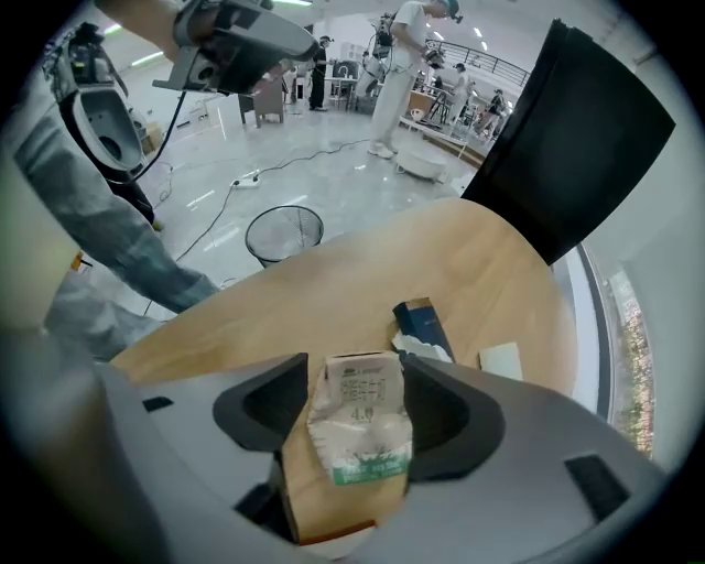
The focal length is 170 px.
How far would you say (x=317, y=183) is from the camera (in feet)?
3.474

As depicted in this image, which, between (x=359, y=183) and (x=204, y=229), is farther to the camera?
(x=359, y=183)

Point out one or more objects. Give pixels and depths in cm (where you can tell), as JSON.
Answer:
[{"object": "squashed little carton", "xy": [358, 424]}, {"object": "trash bin", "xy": [283, 237], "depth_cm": 55.6}]

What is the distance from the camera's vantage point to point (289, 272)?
0.608 feet

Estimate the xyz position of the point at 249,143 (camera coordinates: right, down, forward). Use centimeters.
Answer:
(-119.7, -156.6, 143.2)

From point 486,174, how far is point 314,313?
2.081 feet

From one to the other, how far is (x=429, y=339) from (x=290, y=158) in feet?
5.601

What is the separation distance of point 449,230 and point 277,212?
0.509 metres

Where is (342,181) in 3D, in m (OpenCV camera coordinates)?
(-0.081, -0.709, 1.108)

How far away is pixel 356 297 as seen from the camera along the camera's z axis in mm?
181

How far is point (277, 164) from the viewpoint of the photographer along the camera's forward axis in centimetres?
116.7

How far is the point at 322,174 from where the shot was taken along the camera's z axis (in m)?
1.129

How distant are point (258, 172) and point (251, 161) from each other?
29.3 centimetres

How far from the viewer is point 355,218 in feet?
3.008

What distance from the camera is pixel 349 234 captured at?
0.227m

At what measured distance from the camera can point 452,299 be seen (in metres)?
0.196

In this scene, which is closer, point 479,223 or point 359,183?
point 479,223

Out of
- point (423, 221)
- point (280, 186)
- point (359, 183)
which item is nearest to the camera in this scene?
point (423, 221)
